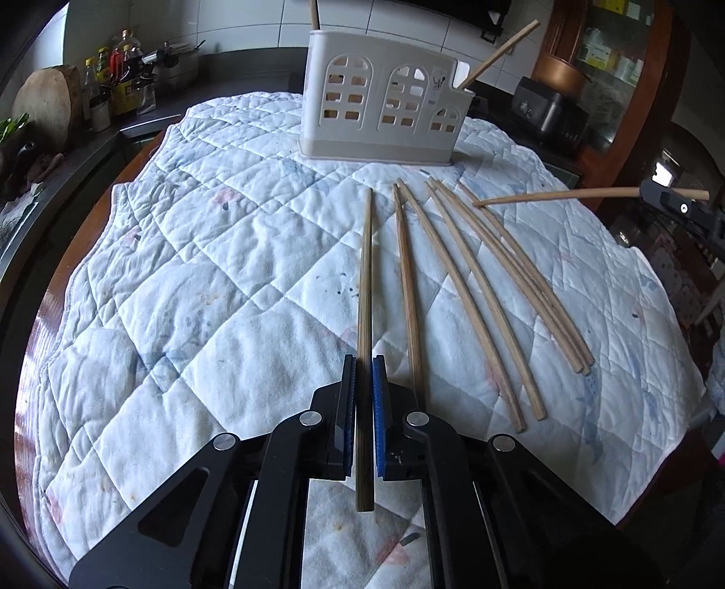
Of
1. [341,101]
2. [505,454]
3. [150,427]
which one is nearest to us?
[505,454]

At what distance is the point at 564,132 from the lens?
0.715 m

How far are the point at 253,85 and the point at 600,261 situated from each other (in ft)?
3.081

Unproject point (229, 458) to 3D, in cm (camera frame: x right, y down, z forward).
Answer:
(-3.7, 4.4, 5.9)

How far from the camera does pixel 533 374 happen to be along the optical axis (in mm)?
154

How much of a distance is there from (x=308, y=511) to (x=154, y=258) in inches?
7.44

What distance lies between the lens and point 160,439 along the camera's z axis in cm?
9.4

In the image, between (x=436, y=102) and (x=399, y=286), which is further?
(x=436, y=102)

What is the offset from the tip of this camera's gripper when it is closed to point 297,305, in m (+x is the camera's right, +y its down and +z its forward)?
(-0.039, -0.028, 0.027)

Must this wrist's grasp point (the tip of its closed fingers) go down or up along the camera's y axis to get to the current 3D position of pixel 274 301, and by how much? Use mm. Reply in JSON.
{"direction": "up", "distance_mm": 30}

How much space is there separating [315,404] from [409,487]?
0.064 meters

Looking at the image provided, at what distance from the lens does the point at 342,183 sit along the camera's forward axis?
248 mm

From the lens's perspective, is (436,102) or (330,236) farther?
(436,102)

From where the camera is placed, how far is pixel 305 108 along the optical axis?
0.774 feet

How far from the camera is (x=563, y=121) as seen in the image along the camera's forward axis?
682 millimetres

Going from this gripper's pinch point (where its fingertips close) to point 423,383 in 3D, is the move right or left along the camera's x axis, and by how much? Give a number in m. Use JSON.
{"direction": "right", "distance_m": 0.031}

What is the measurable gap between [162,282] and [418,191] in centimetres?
23.8

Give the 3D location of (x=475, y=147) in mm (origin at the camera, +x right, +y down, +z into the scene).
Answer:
(193, -257, 419)

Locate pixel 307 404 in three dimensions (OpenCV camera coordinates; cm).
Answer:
(-2.8, 5.3, 12.4)

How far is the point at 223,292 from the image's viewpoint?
15.4 centimetres

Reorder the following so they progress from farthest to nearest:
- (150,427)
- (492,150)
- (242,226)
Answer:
1. (492,150)
2. (242,226)
3. (150,427)

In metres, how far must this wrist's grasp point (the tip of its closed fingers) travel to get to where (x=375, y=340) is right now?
0.025

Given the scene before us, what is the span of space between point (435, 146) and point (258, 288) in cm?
26.6

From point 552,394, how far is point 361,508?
5.47 inches

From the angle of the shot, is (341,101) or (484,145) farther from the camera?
(484,145)

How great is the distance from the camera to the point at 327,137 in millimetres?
257

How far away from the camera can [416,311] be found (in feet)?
0.544
